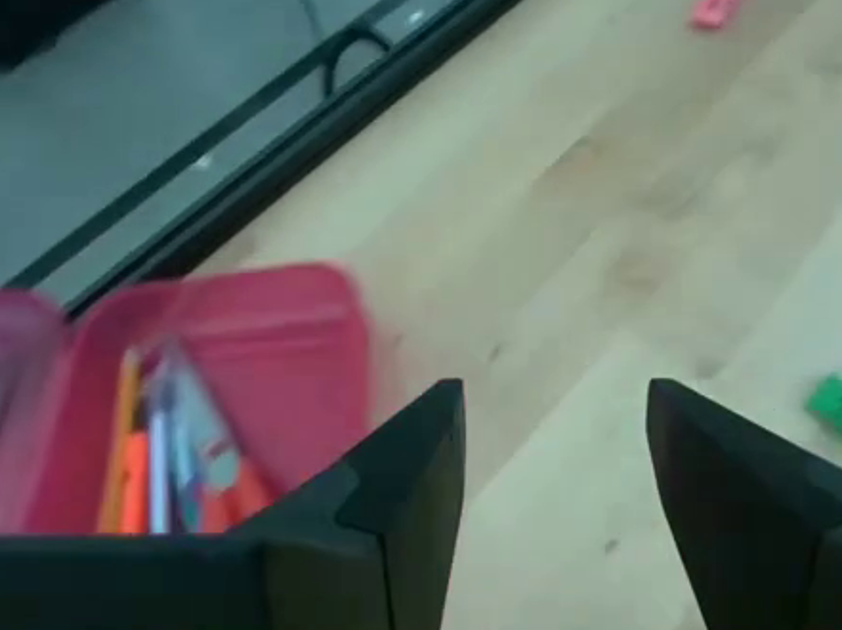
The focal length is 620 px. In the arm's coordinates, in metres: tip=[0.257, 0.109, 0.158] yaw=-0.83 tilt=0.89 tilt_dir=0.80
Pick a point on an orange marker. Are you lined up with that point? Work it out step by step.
Orange marker: pixel (134, 495)
Where the gripper would land if lowered vertically: (562, 557)
Offset right in the picture ≈ -0.187 m
Offset up in the picture ≈ 0.026 m
Picture right, in the arm's axes = (cos(yaw), sin(yaw)) = (cos(-0.83), sin(-0.83)) = (0.675, -0.738)
Picture up, in the arm's axes = (-sin(yaw), cos(yaw)) = (0.738, 0.675)
Move = offset right × picture right + offset up × picture up = -0.187 × (0.675, -0.738) + 0.026 × (0.738, 0.675) = (-0.107, 0.156) m
New position = tip + move = (0.257, 0.109) + (-0.107, 0.156) = (0.150, 0.265) m
Length of the move = √((-0.107)² + 0.156²) = 0.189 m
Lined up (within 0.02 m)? 0.189 ≥ 0.02, so no
